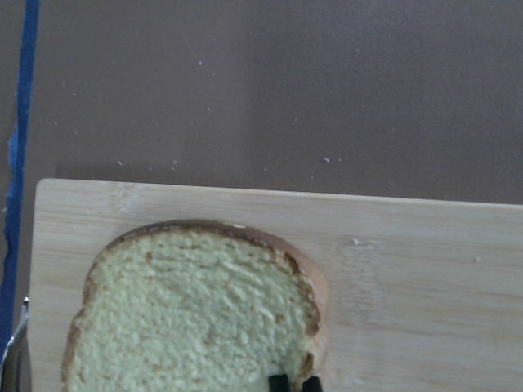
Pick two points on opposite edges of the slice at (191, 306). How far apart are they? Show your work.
Physical size ~ 10.4 cm
Endpoints: (82, 306), (325, 306)
Apparent size = 325 - 82 = 243 px
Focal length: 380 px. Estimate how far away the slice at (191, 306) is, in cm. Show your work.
Depth = focal length * physical size / apparent size = 380 * 10.4 / 243 = 16.3 cm
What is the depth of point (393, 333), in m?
0.159
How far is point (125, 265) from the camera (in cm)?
16.0
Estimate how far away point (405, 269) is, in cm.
15.9
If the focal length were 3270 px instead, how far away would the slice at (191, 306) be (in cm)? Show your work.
Depth = focal length * physical size / apparent size = 3270 * 10.4 / 243 = 140.0 cm
